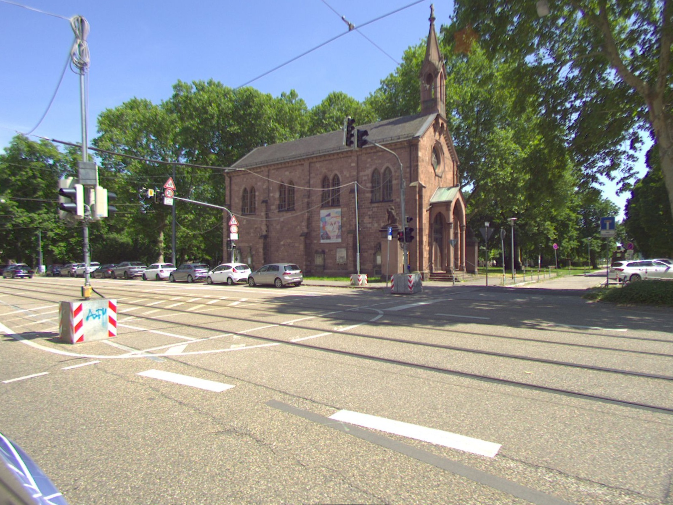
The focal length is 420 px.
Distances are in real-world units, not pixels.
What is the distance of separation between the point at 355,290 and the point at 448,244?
31.1ft

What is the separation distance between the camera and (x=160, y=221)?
54181 millimetres

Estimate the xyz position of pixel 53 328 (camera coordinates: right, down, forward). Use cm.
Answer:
(-657, 171, 1000)

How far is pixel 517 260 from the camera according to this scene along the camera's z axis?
66.1 metres

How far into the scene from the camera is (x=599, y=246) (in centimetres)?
7530

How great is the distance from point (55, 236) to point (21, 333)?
6499 cm

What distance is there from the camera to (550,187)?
20.3 meters

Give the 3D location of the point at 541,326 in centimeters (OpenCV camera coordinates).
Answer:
(455, 160, 916)

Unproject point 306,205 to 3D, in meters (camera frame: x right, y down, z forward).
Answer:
(-2.35, -3.70, 33.74)

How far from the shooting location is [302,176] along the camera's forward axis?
34527mm

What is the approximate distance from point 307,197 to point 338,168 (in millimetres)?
3546

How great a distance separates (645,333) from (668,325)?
6.22 feet

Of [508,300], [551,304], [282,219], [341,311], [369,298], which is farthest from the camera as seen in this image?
[282,219]

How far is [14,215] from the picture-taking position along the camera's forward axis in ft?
196

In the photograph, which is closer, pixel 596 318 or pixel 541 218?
pixel 596 318

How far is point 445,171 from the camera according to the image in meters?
33.6

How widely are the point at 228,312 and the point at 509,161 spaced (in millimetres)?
32488

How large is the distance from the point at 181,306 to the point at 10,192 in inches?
2462

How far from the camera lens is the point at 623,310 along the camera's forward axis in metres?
12.9

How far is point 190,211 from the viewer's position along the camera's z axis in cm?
5812

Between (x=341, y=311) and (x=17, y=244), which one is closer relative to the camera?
(x=341, y=311)

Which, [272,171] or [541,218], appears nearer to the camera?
[272,171]

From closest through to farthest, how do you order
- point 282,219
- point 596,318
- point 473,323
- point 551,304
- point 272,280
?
point 473,323, point 596,318, point 551,304, point 272,280, point 282,219
